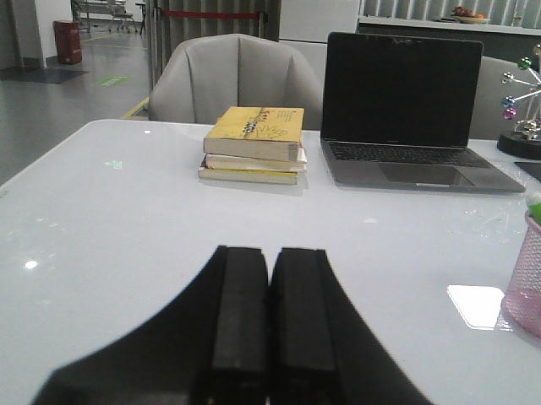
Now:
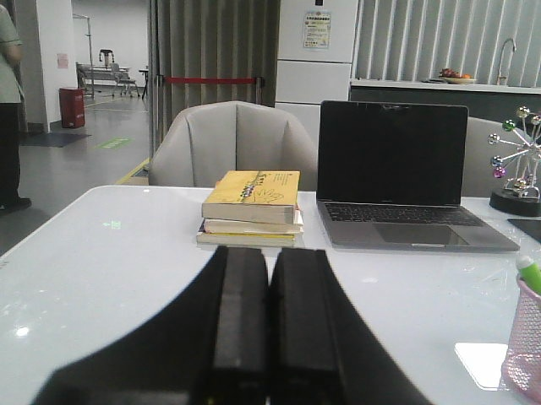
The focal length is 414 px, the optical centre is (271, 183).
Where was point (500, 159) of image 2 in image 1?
[511, 100]
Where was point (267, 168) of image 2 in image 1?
[270, 105]
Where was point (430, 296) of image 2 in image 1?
[432, 234]
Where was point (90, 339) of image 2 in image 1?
[93, 267]
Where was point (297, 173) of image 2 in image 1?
[302, 110]
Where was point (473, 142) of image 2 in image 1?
[485, 82]
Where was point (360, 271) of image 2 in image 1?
[363, 209]
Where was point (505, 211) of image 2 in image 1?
[512, 154]
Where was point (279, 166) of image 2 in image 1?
[282, 104]
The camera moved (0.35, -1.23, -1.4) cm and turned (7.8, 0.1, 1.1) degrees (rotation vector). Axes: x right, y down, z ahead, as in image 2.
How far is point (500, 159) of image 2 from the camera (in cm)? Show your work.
Match in image 1: (511, 100)
Lens distortion: small
With the camera's turn undone = (511, 100) rotated by (-7.8, -0.1, -1.1) degrees = (505, 153)
Shift in y = 153 - 159 = -6 px, too small to triangulate
Estimated depth ≈ 84.6 cm
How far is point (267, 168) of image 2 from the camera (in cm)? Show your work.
Match in image 1: (270, 105)
Lens distortion: small
With the camera's turn undone = (270, 105) rotated by (-7.8, -0.1, -1.1) degrees = (268, 162)
Shift in y = 162 - 168 = -6 px, too small to triangulate
Estimated depth ≈ 120.7 cm
